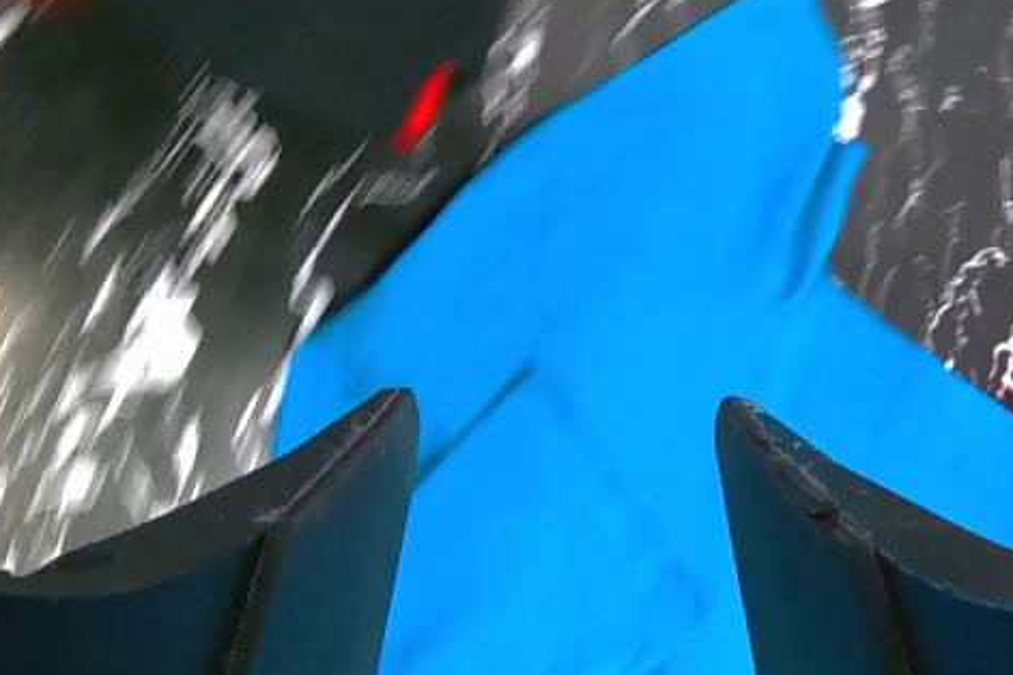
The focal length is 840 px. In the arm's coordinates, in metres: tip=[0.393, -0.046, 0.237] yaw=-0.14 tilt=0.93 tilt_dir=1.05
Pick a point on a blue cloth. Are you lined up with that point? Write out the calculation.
Blue cloth: at (624, 276)
Spot straight below the gripper: (327, 335)
Offset right in the picture: about 0.141 m
Offset up in the picture: about 0.027 m
Picture right, in the arm's axes = (cos(yaw), sin(yaw)) = (cos(-0.14), sin(-0.14)) = (0.990, -0.140)
Picture up, in the arm's axes = (-sin(yaw), cos(yaw)) = (0.140, 0.990)
Move = offset right * picture right + offset up * picture up = 0.141 * (0.990, -0.140) + 0.027 * (0.140, 0.990) = (0.143, 0.007) m
New position = tip + move = (0.393, -0.046) + (0.143, 0.007) = (0.536, -0.039) m
Distance to move = sqrt(0.143^2 + 0.007^2) = 0.143 m
Lined up (within 0.02 m)? 0.143 >= 0.02, so no
